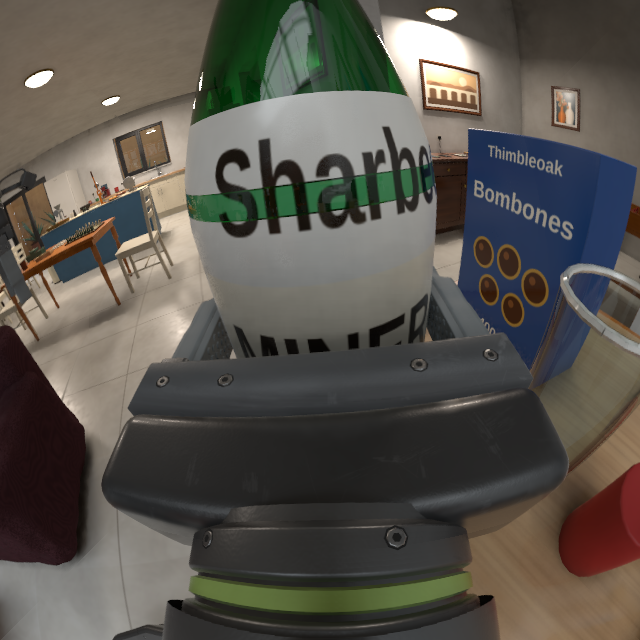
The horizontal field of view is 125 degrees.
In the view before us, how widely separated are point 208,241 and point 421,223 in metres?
0.062

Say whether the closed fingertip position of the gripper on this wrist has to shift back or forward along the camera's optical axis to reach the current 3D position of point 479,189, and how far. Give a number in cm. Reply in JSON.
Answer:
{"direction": "forward", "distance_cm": 11.0}

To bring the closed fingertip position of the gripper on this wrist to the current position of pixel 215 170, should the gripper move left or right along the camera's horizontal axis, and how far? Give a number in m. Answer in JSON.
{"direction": "left", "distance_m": 0.030}

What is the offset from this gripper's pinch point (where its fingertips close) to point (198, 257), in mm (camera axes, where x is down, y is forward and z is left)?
(-678, 2901, 1368)

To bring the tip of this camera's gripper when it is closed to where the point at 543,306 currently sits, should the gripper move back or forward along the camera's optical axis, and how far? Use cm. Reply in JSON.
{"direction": "forward", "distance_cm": 6.2}

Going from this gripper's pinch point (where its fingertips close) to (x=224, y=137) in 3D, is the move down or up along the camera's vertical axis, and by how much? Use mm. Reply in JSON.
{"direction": "up", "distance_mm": 21}

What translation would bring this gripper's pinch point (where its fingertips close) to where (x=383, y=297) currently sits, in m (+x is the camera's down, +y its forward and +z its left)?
(0.018, -0.079, -0.015)

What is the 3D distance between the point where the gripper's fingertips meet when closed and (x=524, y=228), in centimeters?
21.3

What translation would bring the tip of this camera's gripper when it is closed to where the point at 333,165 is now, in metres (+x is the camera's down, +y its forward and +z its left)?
(-0.011, -0.102, 0.000)

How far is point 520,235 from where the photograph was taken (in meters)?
0.234

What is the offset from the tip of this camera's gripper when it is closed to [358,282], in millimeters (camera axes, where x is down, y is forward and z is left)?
(14, -85, -7)

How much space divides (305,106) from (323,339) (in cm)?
6.4

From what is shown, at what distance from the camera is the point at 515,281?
0.846ft

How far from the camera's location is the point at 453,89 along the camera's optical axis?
235.1 cm

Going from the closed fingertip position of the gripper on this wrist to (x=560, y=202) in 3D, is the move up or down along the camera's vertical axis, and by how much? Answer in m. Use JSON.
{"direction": "up", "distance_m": 0.073}

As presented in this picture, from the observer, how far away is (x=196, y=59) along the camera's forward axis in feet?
9.001

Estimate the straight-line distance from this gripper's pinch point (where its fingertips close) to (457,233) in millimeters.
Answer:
3125

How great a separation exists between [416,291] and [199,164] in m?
0.076

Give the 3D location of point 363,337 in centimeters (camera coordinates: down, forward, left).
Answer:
(0.5, 8.9, -1.3)

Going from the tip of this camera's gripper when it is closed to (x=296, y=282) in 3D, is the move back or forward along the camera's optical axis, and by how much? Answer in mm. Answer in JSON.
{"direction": "back", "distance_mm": 86}
